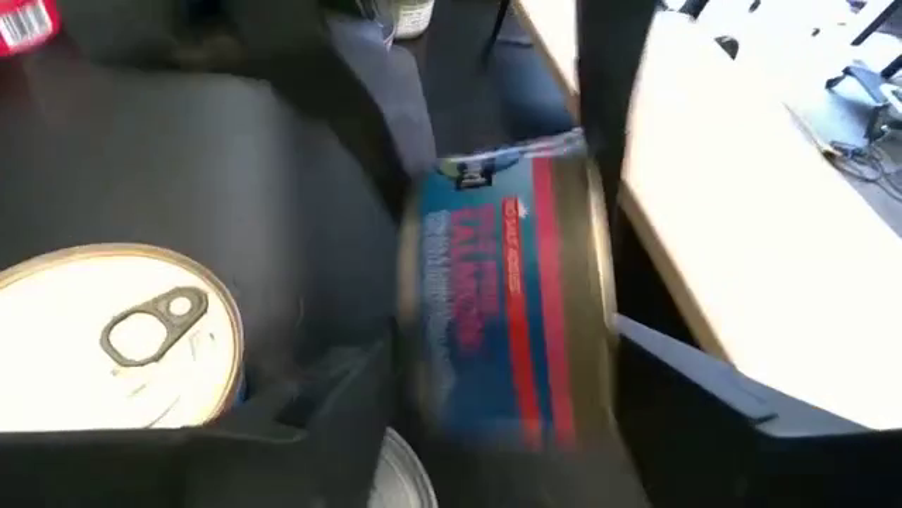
- Relative to the gripper, how far over to the left or right is the tin at x=123, y=340?
- Left 0.123m
- How much up or down, in gripper terms, separates the jaws' aim from the tin at x=123, y=340?
- Down 0.024m
